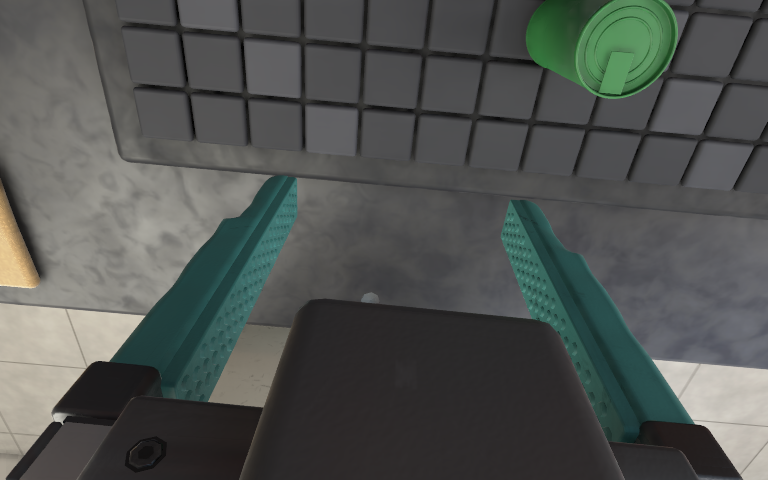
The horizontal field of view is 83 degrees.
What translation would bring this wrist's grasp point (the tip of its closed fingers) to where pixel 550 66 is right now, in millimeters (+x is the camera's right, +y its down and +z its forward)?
(119, -118, 156)

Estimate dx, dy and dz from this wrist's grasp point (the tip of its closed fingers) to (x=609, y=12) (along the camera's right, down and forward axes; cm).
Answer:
(12.3, -11.9, 8.1)

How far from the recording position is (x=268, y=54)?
37.9cm

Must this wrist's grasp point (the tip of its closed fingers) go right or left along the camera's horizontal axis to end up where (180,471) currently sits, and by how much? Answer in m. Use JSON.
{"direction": "left", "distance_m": 0.032}

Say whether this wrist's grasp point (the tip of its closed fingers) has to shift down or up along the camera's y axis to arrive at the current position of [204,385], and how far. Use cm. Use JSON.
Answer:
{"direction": "down", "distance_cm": 4.3}

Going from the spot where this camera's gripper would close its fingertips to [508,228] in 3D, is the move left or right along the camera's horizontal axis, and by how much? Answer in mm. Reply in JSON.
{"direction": "right", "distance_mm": 39}

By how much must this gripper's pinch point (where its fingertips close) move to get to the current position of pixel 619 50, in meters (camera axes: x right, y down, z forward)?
(0.134, -0.101, 0.090)

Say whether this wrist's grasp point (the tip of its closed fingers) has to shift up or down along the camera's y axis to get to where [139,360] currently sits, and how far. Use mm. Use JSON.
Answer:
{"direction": "down", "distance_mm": 35}

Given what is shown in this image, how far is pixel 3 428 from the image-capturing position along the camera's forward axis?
2070 millimetres

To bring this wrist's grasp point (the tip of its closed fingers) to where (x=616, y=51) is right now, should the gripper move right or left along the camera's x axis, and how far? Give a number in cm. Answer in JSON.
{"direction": "right", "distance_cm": 13.2}

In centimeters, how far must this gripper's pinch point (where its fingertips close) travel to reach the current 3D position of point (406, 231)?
33.0

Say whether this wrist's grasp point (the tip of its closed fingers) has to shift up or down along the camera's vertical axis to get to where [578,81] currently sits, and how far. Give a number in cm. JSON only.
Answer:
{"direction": "up", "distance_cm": 8.8}

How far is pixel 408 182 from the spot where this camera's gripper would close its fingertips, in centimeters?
28.0

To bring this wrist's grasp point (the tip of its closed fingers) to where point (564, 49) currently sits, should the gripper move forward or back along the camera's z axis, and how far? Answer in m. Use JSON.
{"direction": "forward", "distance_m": 0.108}

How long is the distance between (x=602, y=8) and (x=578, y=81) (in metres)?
0.043

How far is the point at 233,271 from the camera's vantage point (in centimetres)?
10.8

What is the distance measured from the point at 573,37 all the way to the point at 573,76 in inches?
0.95

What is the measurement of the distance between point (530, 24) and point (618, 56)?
11.6cm

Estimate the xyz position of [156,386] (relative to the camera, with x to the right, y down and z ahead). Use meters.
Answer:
(-0.040, 0.026, 0.076)

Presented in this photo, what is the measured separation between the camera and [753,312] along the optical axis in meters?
0.537
